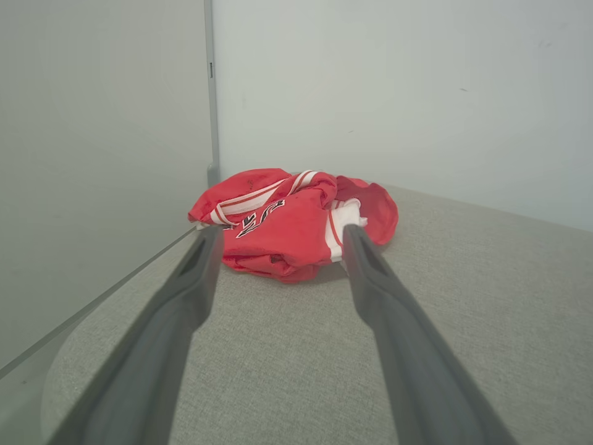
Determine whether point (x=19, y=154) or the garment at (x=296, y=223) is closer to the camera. The garment at (x=296, y=223)
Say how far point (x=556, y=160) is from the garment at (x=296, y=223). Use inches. 22.6 in
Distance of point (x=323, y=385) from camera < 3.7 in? No
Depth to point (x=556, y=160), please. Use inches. 22.2 in
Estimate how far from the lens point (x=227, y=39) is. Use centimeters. 75.1 cm
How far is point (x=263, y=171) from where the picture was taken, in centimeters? 43.6 cm
